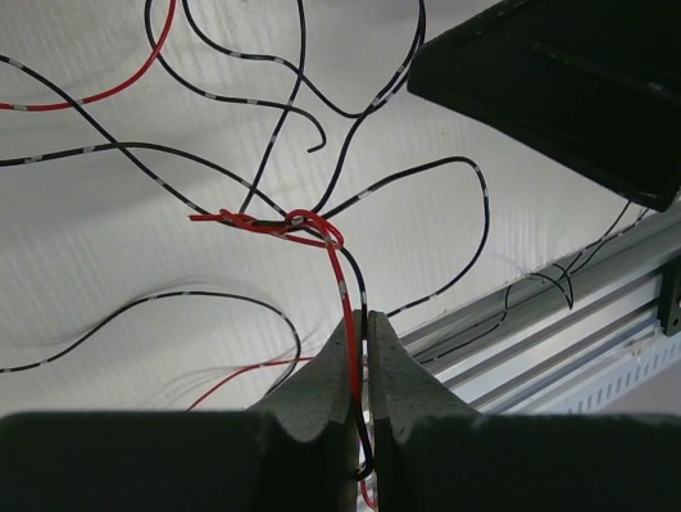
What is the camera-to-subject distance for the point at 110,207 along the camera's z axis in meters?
0.192

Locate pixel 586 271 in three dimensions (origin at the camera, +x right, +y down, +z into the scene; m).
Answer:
(0.167, 0.010, 0.331)

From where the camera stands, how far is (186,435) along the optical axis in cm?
3.3

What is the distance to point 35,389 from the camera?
0.678 feet

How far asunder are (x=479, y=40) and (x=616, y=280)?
0.892ft

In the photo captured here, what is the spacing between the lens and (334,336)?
12.1cm

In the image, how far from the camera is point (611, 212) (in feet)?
1.029

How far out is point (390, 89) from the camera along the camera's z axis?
21.9 cm

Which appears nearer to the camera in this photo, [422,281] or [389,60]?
[389,60]

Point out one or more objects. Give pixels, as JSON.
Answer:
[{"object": "cables", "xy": [341, 275]}]

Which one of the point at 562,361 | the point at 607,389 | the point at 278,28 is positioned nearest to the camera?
the point at 278,28

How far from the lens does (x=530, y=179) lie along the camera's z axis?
27.3cm

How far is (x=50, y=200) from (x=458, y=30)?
14.9 cm

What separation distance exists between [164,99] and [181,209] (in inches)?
1.65

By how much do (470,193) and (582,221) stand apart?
0.316 ft

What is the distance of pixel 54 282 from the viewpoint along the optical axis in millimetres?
194

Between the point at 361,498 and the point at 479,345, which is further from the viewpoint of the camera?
the point at 479,345

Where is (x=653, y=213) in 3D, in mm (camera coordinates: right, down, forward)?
(220, -30, 340)
